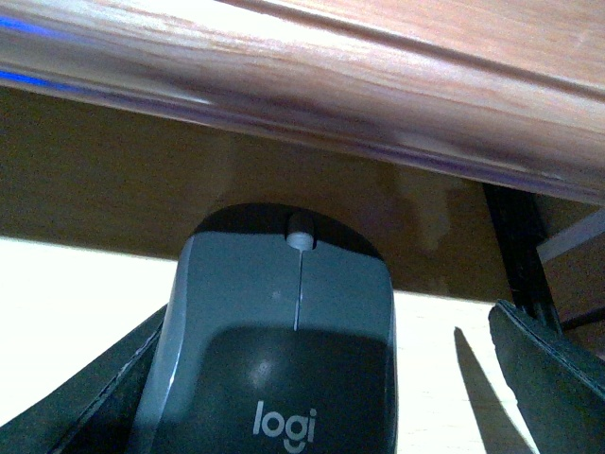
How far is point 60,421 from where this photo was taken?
0.061 meters

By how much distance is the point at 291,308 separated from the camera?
0.086 m

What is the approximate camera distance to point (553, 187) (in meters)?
0.078

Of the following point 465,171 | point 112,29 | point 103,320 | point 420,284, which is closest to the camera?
point 112,29

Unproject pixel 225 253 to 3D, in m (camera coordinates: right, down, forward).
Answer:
(-0.019, 0.005, 0.092)

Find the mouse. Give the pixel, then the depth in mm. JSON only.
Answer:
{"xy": [278, 351], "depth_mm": 80}

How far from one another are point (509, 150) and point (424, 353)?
0.234ft

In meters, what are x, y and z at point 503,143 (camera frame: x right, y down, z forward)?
(0.036, -0.016, 0.067)

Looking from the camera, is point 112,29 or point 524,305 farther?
point 524,305

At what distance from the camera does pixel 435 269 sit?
0.134 meters

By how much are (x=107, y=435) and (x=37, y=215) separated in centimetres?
7.4

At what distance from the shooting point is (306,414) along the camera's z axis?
0.246 feet

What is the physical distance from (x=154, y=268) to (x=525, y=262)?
0.129 m

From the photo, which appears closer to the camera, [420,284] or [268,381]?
[268,381]

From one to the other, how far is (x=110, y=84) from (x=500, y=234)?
0.458 feet

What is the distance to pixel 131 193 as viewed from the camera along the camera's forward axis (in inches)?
4.77

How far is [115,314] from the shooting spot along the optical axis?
0.102 meters

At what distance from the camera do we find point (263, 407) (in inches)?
2.90
